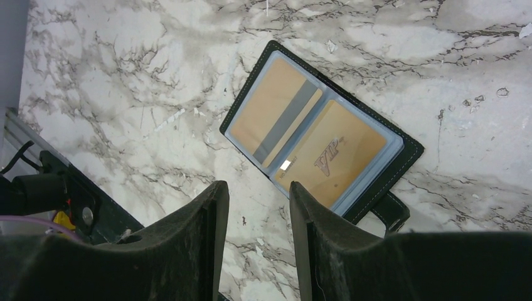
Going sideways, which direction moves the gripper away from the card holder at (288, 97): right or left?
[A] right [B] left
[B] left

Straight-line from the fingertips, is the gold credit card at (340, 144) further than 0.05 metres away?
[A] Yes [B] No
[A] Yes

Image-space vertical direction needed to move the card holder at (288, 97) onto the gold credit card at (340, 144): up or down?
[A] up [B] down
[B] down

